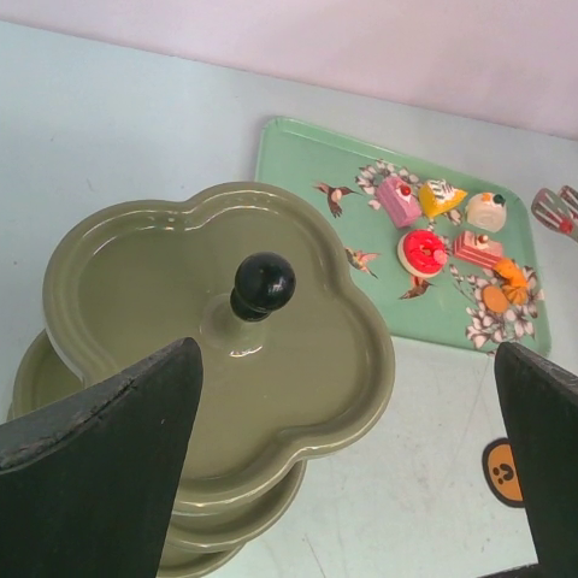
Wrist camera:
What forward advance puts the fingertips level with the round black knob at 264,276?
7.9 centimeters
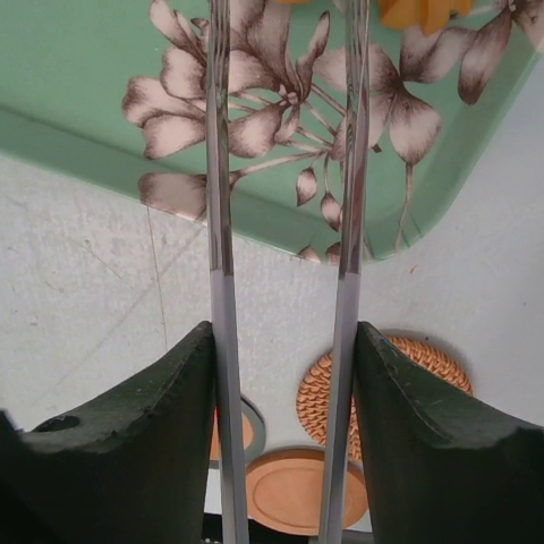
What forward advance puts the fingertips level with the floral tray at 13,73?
10.5 centimeters
